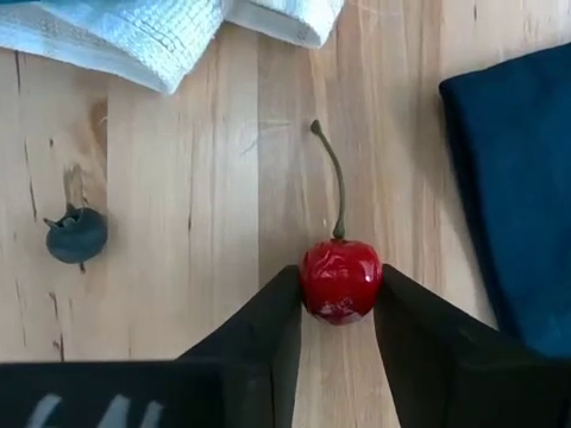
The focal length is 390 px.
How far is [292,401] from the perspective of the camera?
83 mm

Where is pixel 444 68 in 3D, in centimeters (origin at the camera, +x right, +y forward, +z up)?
(4.6, 10.9, 4.2)

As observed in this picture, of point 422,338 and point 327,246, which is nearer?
point 422,338

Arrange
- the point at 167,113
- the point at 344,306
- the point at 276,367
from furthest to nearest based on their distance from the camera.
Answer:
the point at 167,113 > the point at 344,306 > the point at 276,367

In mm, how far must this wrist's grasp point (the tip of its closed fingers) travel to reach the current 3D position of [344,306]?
15

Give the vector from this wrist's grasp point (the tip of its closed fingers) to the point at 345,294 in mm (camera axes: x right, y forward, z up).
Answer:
(-1, -15, -1)

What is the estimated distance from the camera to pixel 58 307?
114 millimetres

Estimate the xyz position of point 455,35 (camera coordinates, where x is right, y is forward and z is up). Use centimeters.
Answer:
(4.9, 11.0, 5.2)

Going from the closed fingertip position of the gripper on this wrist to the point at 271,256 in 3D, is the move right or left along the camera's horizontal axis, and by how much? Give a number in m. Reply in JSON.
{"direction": "left", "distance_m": 0.020}

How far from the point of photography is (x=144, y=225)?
0.372 ft

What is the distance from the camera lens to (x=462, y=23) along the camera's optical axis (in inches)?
4.31

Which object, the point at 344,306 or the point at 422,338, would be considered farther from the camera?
the point at 344,306

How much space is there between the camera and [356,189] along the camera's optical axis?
110mm

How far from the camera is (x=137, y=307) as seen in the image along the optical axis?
113 millimetres

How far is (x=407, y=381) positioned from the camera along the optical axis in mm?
77

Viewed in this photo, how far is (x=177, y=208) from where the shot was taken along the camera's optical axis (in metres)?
0.113

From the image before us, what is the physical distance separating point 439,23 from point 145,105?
0.293ft

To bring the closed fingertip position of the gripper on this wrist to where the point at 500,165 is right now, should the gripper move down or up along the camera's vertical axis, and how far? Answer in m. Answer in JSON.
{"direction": "up", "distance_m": 0.032}

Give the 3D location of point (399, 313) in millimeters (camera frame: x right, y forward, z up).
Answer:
(24, 80, -21)

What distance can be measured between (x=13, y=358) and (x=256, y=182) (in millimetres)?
87

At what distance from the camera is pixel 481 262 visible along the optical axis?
0.349ft

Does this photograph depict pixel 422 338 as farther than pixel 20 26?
No

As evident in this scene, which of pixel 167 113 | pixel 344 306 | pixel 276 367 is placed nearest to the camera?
pixel 276 367

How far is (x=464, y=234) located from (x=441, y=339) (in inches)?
2.07

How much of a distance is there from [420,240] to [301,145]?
0.043 meters

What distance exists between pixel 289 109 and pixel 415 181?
0.042 meters
